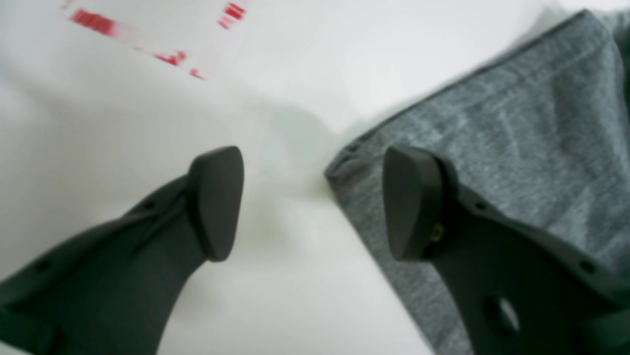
- How far away from the viewer does point 308,324 sit? (Unit: meters)
= 0.120
- Of point 479,53 and point 165,131, which one is farther from the camera?
= point 479,53
- Depth comparison between point 465,243 and point 333,115: which is farther?
= point 333,115
- Determine the distance from point 555,135 to point 308,324. (Unit: meters)
= 0.167
- I want to know how far point 529,216 is from the camera. (Unit: meters)
= 0.140
